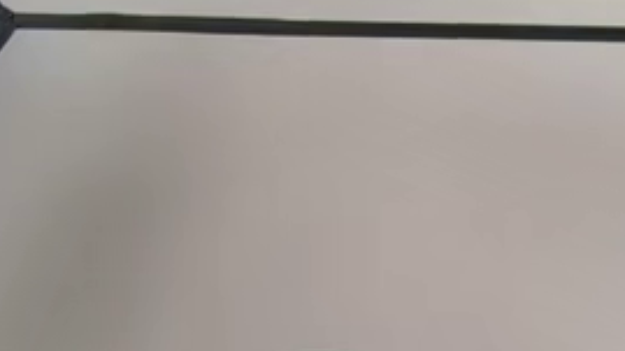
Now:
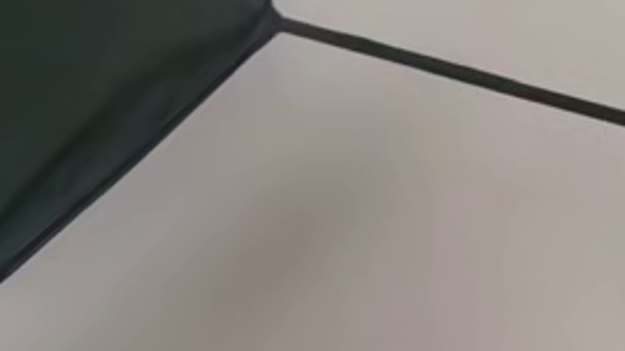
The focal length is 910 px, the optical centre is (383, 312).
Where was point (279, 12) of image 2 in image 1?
[9, 8]
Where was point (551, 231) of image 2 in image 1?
[361, 160]
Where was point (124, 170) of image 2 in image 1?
out of view
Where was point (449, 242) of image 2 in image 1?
[260, 200]
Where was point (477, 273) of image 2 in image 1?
[298, 223]
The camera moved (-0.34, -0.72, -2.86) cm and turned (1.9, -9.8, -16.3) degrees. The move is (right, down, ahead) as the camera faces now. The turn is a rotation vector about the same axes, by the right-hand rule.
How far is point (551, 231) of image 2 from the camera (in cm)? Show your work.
Same point in image 1: (361, 160)
Lens distortion: small
Corrected for the turn = (361, 160) rotated by (-1.9, 9.8, 16.3) degrees = (555, 211)
Parallax in y = 211 - 231 = -20 px
Pixels from centre = 211 - 312 = -101 px
Depth = (focal length * move down - pixels from centre * move ahead) / parallax = (910 * (-0.72) - (-101) * (-2.86)) / (-20) = (-655.2 - 288.86) / (-20) = -944.06 / (-20) = 47.2 cm
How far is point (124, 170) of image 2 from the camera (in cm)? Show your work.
Same point in image 1: out of view, so can't triangulate
Depth ≈ 48.6 cm
